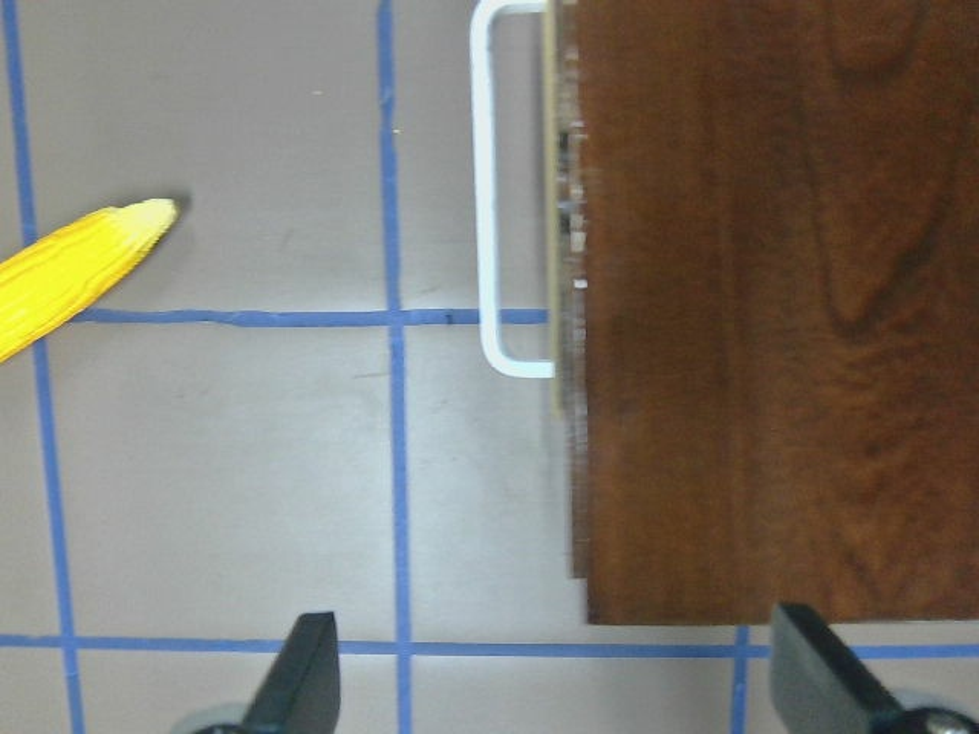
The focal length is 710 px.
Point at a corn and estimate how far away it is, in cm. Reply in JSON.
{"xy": [55, 276], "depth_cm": 42.8}
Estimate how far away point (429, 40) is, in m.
0.450
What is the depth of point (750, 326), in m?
0.262
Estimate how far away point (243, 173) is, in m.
0.462
